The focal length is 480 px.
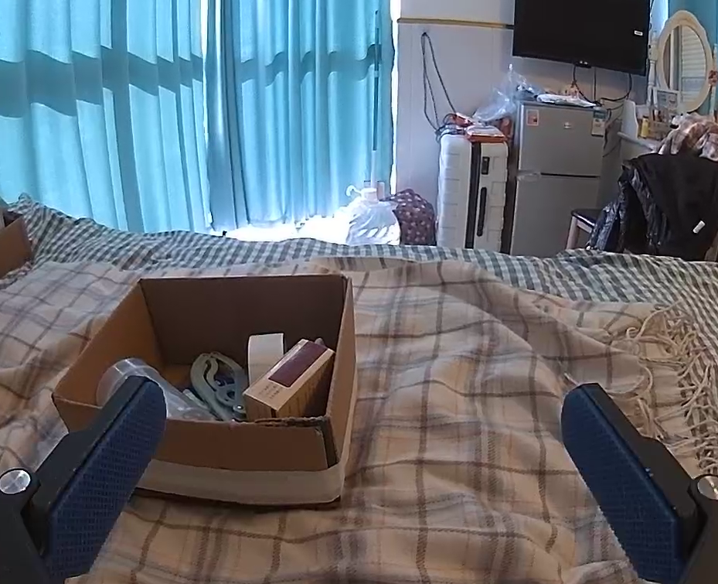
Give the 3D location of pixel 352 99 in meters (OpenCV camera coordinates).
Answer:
(-0.038, -0.981, 2.305)

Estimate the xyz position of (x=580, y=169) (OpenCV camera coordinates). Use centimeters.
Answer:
(96.9, -51.5, 187.2)

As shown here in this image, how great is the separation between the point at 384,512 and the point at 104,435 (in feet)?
0.948

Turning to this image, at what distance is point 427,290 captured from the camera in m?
0.579

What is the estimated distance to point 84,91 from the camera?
121.0 centimetres

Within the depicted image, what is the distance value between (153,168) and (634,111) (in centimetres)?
218.0

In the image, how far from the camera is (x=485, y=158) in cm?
185.5

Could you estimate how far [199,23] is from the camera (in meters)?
1.970

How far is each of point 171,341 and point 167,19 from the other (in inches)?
68.01

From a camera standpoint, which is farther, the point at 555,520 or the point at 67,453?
the point at 555,520

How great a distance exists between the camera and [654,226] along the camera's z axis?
1206 mm

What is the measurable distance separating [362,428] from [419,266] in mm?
254

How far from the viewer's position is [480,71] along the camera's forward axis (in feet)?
6.791

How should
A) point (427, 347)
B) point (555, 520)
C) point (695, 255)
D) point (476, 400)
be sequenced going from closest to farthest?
1. point (555, 520)
2. point (476, 400)
3. point (427, 347)
4. point (695, 255)

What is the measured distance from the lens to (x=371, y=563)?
0.274 m

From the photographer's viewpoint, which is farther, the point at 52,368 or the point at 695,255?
the point at 695,255

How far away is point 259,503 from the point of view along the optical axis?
13.10 inches

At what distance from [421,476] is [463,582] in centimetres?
10.2

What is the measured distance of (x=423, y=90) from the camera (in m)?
2.159

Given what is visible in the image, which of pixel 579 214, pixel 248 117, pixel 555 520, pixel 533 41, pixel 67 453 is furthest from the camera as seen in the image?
pixel 248 117

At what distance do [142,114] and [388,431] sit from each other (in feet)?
5.476

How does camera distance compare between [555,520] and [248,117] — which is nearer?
[555,520]

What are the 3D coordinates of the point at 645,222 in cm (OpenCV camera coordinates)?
(86.9, -19.2, 124.9)
